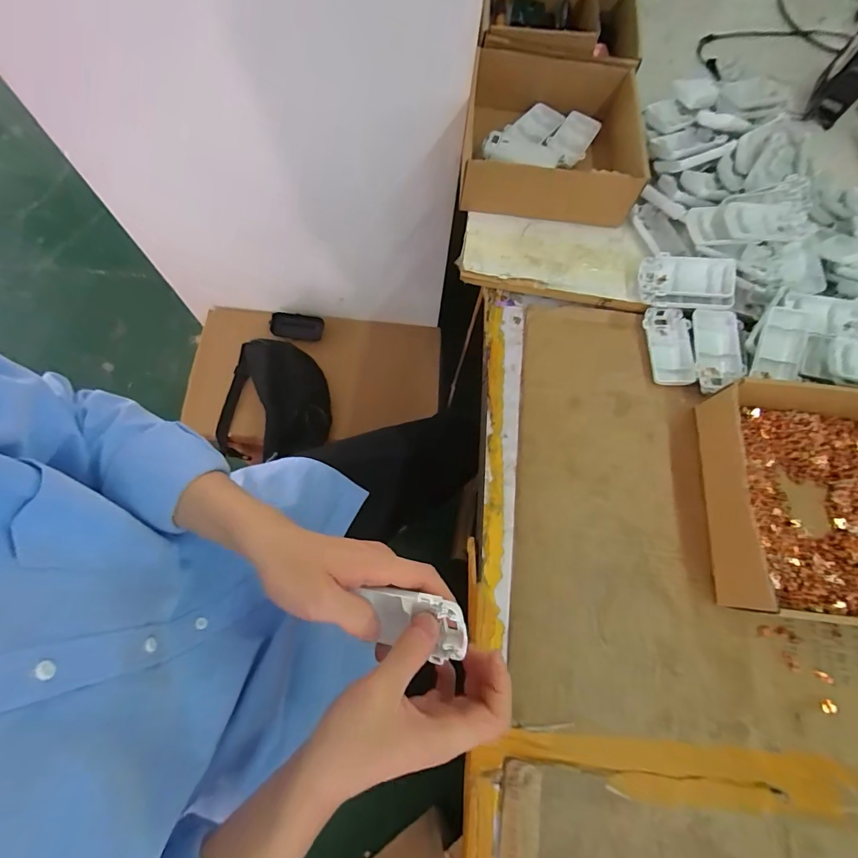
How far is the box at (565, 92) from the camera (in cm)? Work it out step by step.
Edges: (462, 145), (646, 145)
True size ≈ 22.7 cm
Apparent size = 646 - 462 = 184 px
Focal length ≈ 430 px
Distance from the camera = focal length * true size / apparent size = 430 * 22.7 / 184 = 53.0 cm
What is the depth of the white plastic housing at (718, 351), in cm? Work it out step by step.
Edges: (703, 308), (712, 394)
True size ≈ 9.4 cm
Apparent size = sqrt((712 - 703)^2 + (394 - 308)^2) = 86 px
Distance from the camera = focal length * true size / apparent size = 430 * 9.4 / 86 = 47.0 cm
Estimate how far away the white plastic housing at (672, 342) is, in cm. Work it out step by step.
Edges: (663, 308), (673, 386)
True size ≈ 9.0 cm
Apparent size = sqrt((673 - 663)^2 + (386 - 308)^2) = 79 px
Distance from the camera = focal length * true size / apparent size = 430 * 9.0 / 79 = 49.0 cm
